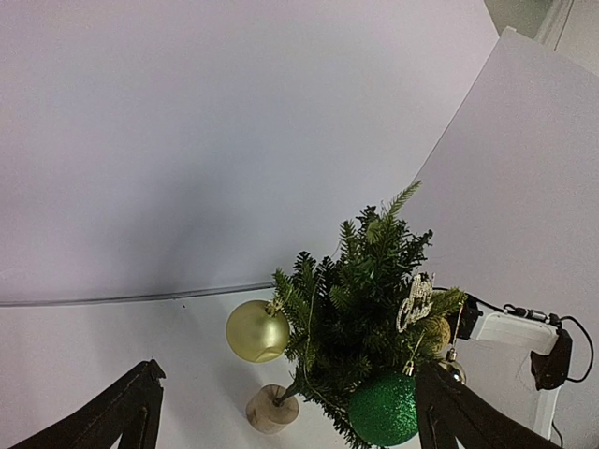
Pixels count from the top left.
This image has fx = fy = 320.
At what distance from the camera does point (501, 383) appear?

Its depth is about 27.9 inches.

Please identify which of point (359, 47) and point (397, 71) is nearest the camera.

Point (359, 47).

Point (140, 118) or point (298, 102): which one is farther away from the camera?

Probably point (298, 102).

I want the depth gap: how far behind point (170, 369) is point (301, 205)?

Approximately 9.2 inches.

